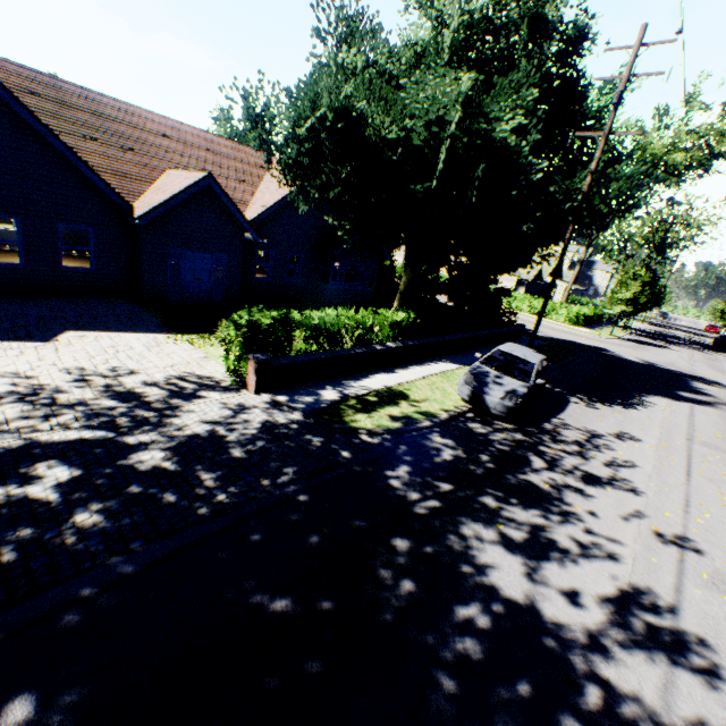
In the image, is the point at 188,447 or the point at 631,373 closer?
the point at 188,447

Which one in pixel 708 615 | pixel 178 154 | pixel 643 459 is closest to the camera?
pixel 708 615

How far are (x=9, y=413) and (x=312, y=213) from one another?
17098mm

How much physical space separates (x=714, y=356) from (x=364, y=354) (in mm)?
40622

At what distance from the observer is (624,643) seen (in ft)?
15.0

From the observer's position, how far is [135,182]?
582 inches

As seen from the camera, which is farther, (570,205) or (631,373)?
(631,373)

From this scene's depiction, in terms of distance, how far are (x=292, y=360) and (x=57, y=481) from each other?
5.34 meters

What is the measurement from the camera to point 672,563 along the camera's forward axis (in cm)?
617

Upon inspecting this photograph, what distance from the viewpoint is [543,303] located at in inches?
568

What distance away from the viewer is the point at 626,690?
4.05 meters

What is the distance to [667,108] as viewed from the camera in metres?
29.5

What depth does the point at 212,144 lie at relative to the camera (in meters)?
19.4

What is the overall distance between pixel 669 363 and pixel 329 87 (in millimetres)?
28595

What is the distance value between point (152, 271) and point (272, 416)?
1027 cm

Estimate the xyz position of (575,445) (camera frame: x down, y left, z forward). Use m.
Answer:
(2.24, -5.79, 9.88)

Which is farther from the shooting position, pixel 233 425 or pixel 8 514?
pixel 233 425

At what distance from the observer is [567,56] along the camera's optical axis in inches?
512

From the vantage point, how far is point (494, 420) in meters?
10.4

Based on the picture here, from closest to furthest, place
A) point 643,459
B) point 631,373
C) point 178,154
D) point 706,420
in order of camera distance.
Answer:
1. point 643,459
2. point 706,420
3. point 178,154
4. point 631,373

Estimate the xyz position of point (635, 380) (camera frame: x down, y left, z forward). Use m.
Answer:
(0.91, -14.06, 18.70)

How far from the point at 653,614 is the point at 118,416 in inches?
369

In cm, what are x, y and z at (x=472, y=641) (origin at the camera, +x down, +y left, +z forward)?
(324, -127, 422)
